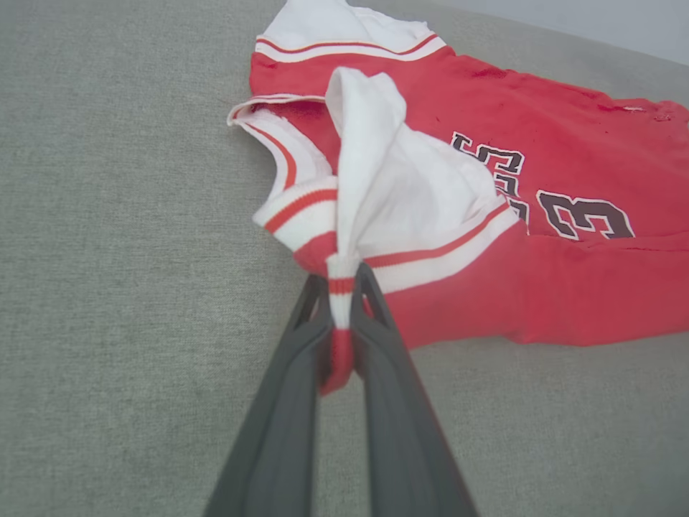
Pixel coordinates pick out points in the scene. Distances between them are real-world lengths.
distance from the spot at (207,189) to the spot at (49,250) is roughly nine centimetres
Between the spot at (672,317) and the spot at (18,229), the one that lies farther from the camera is the spot at (672,317).
The distance from the spot at (550,25) to the spot at (672,317) is fifty-nine centimetres.
Of the spot at (293,123) and the spot at (49,250), the shallower in depth is the spot at (49,250).
